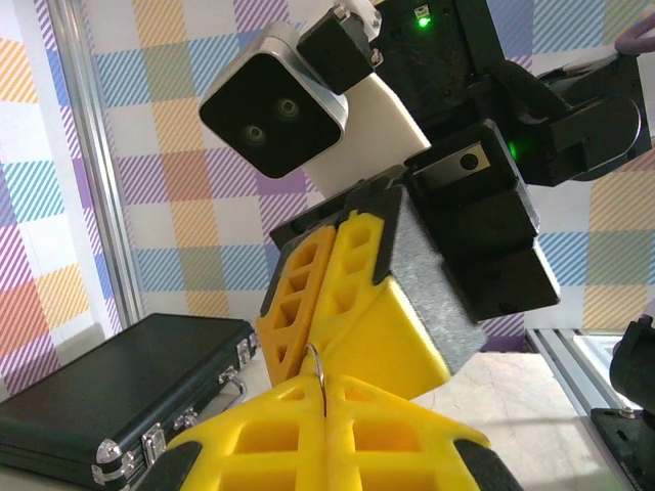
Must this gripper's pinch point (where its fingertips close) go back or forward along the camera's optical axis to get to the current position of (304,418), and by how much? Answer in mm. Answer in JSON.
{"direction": "back", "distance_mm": 22}

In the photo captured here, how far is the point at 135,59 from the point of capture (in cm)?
68.3

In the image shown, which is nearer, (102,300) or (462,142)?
(462,142)

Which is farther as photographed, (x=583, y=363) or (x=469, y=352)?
(x=583, y=363)

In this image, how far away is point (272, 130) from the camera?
14.1cm

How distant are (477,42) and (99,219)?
73.5cm

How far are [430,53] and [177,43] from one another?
60.7 cm

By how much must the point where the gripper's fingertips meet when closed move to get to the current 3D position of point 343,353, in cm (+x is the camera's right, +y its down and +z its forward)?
(0.5, -0.9, 0.6)

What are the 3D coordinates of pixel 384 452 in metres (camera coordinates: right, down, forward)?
(0.010, 0.031, 0.061)

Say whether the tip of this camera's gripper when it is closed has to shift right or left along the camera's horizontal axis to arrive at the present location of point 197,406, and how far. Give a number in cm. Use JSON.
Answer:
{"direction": "left", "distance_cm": 15.6}

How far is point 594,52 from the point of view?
1.799ft

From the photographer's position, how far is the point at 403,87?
0.644 ft

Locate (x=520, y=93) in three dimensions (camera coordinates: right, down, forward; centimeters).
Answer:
(10.1, -7.8, 20.2)

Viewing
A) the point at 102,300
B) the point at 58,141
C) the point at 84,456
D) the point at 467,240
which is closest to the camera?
the point at 467,240

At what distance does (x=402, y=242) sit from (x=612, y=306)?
0.684 m

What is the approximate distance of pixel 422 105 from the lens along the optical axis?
0.197m

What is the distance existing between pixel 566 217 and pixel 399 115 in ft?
1.890

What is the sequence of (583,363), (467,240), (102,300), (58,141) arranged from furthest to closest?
(102,300) > (58,141) > (583,363) > (467,240)

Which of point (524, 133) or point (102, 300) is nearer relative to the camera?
point (524, 133)

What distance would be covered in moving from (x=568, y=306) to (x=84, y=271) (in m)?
0.827

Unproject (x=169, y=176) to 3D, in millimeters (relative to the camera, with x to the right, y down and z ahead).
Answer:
(-277, -128, 728)

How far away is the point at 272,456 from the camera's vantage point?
0.198ft

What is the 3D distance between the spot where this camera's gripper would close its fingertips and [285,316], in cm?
3.8

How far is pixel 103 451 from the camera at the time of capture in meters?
0.380

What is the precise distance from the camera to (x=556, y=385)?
0.514 metres

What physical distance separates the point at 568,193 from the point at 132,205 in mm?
747

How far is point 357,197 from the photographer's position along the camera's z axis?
14.3 cm
